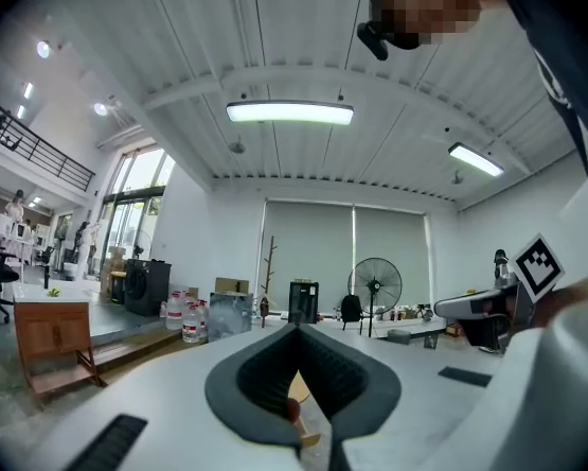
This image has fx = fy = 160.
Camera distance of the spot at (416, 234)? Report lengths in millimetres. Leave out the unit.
3047

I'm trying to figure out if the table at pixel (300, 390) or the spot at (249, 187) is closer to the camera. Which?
table at pixel (300, 390)

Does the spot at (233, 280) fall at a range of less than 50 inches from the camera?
no

